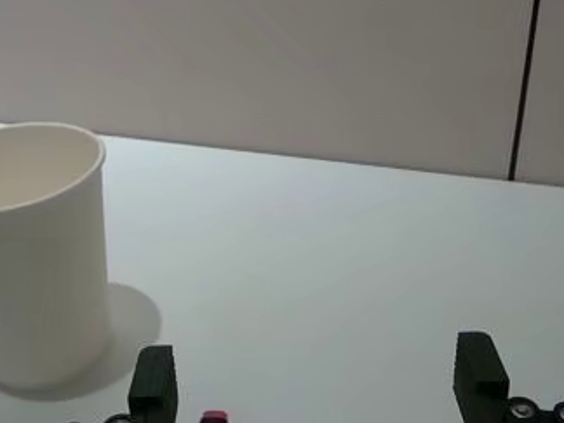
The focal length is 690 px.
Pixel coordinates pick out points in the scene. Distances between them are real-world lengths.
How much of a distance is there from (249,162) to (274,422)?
25.2cm

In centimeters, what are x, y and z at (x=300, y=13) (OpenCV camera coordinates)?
(1.4, -14.6, 49.4)

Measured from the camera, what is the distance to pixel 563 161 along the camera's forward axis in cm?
50.0

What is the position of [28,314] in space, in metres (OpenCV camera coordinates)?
(-0.117, 0.047, 0.324)

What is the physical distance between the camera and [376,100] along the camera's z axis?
51.4cm

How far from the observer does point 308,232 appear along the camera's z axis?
0.47 metres

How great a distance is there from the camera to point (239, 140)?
0.57 metres

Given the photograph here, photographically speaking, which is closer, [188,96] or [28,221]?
[28,221]

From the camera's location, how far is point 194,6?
0.51 metres

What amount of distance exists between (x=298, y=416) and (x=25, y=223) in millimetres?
158

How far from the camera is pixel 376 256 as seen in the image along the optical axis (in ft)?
1.46

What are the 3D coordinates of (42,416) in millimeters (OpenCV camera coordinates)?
(-116, 100, 344)

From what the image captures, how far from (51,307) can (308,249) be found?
0.18 meters

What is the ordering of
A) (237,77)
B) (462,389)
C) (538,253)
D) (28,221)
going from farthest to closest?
(237,77)
(538,253)
(28,221)
(462,389)

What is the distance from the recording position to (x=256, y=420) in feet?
1.12

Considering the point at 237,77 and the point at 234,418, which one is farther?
the point at 237,77

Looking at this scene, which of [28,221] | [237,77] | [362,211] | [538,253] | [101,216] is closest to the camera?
[28,221]

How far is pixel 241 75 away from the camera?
536 millimetres

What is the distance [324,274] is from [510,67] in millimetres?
199

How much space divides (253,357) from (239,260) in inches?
3.34

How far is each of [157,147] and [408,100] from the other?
0.21 m

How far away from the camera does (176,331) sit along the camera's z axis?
0.39 metres

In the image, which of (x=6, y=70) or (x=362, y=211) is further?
(x=6, y=70)
